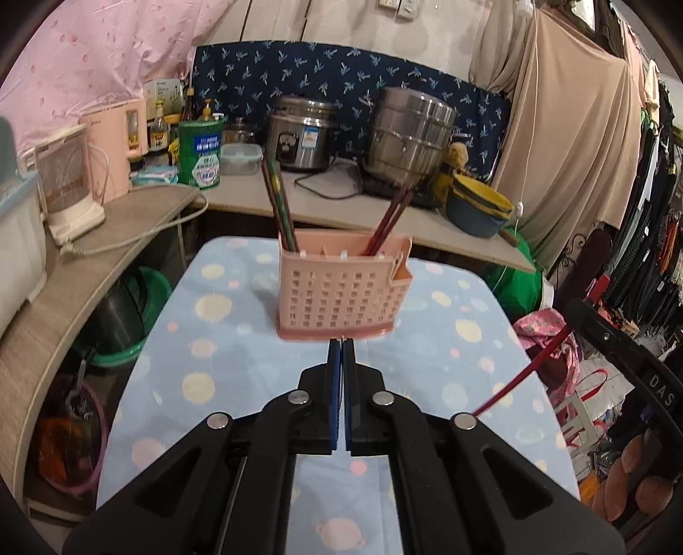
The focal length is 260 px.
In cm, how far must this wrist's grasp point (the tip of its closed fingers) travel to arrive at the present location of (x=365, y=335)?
27.7

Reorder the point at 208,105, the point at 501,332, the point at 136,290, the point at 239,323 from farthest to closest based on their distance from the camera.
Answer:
1. the point at 208,105
2. the point at 136,290
3. the point at 501,332
4. the point at 239,323

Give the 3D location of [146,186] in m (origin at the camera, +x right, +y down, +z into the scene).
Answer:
(-0.521, -0.241, 0.524)

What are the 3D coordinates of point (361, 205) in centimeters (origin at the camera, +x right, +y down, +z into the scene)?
(5.7, -20.5, 73.3)

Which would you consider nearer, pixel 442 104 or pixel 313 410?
pixel 313 410

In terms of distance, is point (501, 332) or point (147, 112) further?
point (147, 112)

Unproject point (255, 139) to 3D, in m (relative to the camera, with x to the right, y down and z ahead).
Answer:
(-0.348, -0.555, 0.915)

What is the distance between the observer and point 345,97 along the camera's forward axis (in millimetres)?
908

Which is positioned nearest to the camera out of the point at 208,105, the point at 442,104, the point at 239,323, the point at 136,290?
the point at 239,323

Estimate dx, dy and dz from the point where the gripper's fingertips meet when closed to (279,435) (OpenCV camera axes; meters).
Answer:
(-0.017, 0.008, -0.070)

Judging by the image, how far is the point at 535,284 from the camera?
887mm

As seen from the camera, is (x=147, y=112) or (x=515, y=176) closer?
(x=147, y=112)

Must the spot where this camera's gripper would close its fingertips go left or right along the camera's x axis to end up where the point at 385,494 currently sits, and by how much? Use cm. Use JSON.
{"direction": "right", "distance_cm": 4.9}

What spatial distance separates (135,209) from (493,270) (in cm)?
116.0

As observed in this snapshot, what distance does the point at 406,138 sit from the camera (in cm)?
68.4

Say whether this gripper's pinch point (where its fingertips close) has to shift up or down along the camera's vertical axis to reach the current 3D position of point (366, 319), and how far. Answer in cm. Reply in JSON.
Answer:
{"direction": "down", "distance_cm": 2.8}

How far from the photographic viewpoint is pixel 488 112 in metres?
0.863

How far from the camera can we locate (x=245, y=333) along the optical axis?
0.362m

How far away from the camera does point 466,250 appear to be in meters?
0.682

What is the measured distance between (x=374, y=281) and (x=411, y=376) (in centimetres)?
15.2

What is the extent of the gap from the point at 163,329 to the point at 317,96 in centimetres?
102.8

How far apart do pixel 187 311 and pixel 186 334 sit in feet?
0.158

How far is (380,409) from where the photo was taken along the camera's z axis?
73mm

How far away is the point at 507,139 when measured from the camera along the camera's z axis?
0.876 meters

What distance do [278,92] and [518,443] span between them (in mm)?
1320

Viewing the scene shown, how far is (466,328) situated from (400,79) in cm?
99.3

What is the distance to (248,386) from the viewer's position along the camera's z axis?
298 mm
